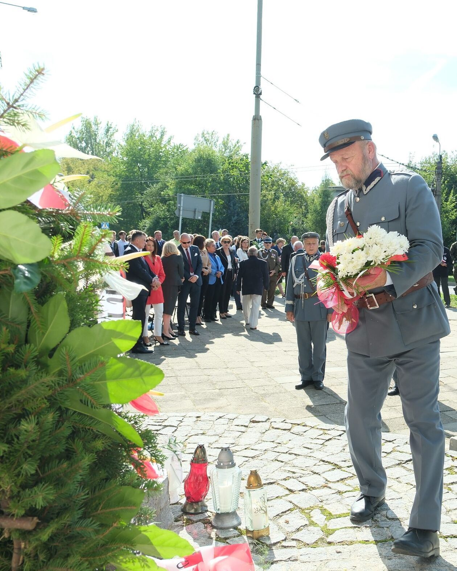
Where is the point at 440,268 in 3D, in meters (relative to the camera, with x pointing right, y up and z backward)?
(5.89, 0.46, -15.42)

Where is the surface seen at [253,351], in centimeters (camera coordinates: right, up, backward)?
(46, -119, -1003)

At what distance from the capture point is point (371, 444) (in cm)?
332

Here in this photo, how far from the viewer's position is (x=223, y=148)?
56.2 m

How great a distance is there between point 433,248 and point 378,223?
36cm

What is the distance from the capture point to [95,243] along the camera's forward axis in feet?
4.26

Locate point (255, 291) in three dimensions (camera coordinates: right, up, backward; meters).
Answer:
(0.60, -0.13, -12.54)

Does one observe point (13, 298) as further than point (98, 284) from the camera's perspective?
No

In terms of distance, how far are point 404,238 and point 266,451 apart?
2445 millimetres

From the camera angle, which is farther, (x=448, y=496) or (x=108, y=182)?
(x=448, y=496)

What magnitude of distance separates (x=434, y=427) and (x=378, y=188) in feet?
4.52

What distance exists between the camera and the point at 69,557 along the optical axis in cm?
126

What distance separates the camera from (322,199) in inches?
2479

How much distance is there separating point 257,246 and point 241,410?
11378mm

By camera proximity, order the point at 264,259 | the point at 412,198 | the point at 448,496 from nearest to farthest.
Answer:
the point at 412,198 < the point at 448,496 < the point at 264,259

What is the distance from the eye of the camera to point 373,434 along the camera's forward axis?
3.35 meters

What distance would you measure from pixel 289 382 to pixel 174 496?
4.03m

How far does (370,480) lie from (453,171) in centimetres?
5726

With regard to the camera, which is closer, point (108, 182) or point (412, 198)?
point (108, 182)

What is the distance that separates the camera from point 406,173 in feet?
10.6

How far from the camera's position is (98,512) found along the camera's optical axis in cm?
135

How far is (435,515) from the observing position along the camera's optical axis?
291 cm

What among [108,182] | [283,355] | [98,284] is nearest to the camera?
[98,284]
